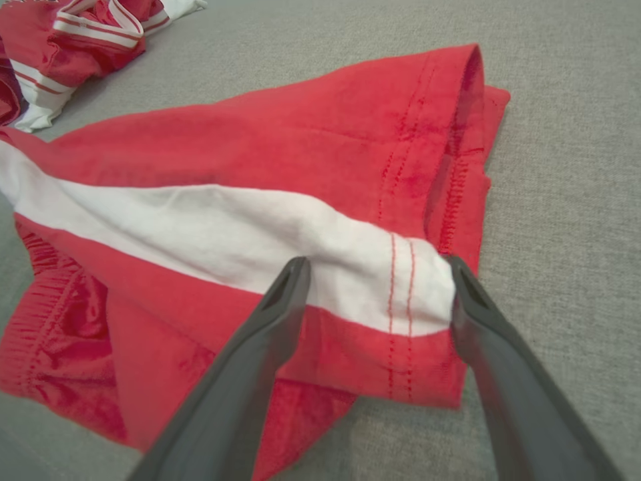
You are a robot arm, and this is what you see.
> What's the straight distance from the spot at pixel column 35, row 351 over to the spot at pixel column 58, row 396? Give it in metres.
0.021m.
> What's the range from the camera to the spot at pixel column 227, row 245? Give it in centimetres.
12.1cm.
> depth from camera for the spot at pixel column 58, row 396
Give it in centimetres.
13.8cm.
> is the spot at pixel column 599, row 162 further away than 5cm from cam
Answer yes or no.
Yes.
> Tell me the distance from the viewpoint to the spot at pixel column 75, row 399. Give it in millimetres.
140mm.
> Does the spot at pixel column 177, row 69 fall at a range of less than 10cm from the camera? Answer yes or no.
No.
